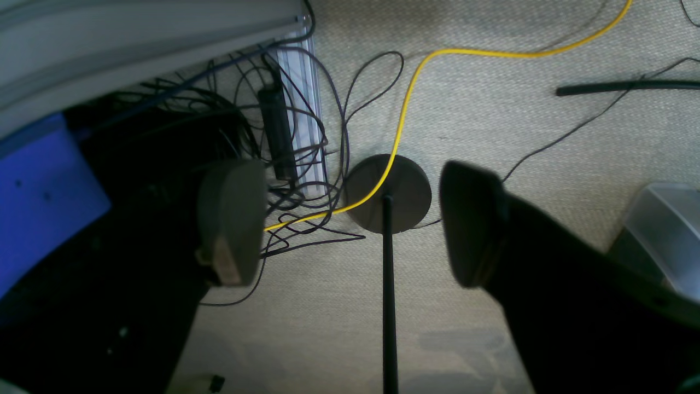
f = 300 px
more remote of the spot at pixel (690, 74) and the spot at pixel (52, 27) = spot at pixel (690, 74)
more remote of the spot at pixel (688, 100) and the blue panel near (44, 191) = spot at pixel (688, 100)
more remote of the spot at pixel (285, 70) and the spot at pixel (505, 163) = spot at pixel (505, 163)
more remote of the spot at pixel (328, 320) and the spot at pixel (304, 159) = spot at pixel (328, 320)
